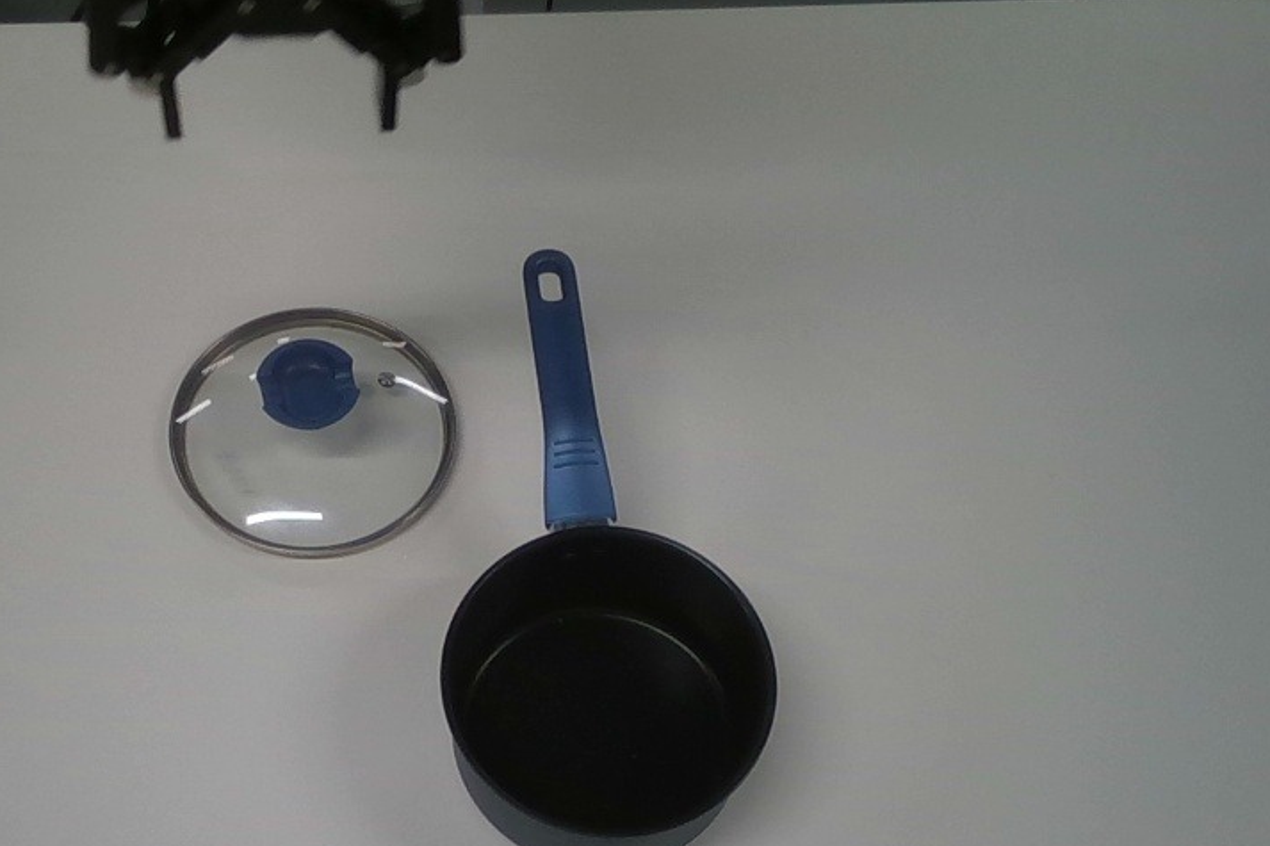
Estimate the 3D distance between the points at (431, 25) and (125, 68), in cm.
12.6
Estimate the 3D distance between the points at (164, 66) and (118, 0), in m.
0.039
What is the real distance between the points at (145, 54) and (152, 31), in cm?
1.4
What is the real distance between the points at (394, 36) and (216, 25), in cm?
8.0
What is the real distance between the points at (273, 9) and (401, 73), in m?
0.066
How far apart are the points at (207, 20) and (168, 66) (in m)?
0.035
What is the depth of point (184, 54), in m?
0.632
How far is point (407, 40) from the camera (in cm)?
66.0
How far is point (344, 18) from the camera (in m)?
0.625
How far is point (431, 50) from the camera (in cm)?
65.7
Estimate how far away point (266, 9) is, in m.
0.623
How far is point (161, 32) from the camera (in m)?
0.653
